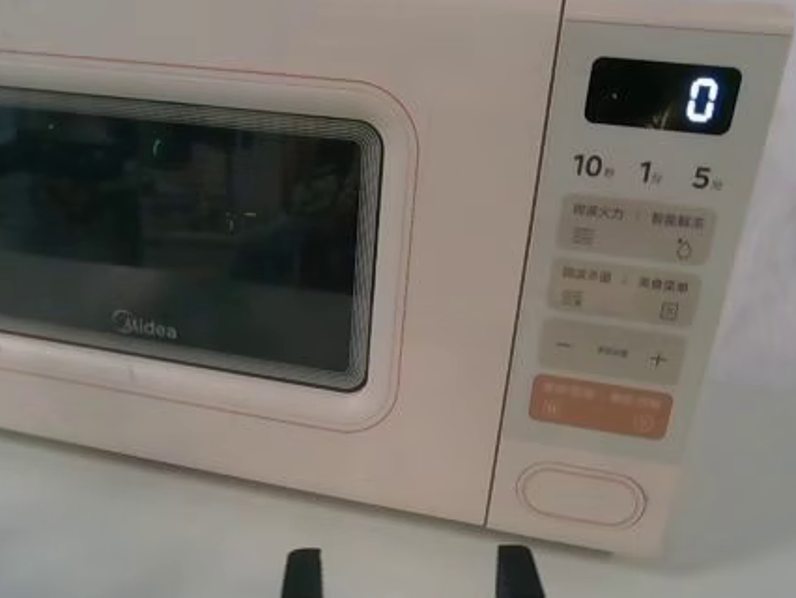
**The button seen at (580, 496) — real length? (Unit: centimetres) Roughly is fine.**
6

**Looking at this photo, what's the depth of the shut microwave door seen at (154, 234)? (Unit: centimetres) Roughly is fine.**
35

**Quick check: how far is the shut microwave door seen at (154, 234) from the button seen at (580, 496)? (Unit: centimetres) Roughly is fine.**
23

